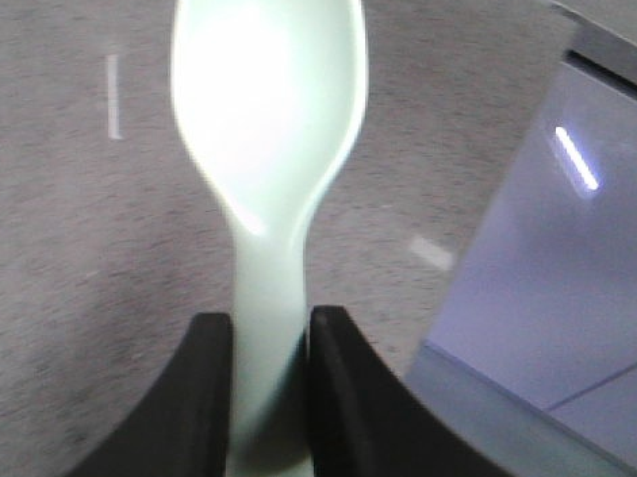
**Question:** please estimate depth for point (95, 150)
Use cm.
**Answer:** 44.7 cm

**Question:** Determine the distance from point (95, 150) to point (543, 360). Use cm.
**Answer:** 96.9 cm

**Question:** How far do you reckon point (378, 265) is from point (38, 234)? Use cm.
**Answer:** 21.8 cm

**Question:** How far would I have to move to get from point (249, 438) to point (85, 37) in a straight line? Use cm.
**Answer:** 46.8 cm

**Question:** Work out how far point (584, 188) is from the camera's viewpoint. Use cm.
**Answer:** 81.2 cm

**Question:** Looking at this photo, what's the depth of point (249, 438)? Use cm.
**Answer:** 11.2 cm

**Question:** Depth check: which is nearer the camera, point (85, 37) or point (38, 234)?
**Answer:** point (38, 234)

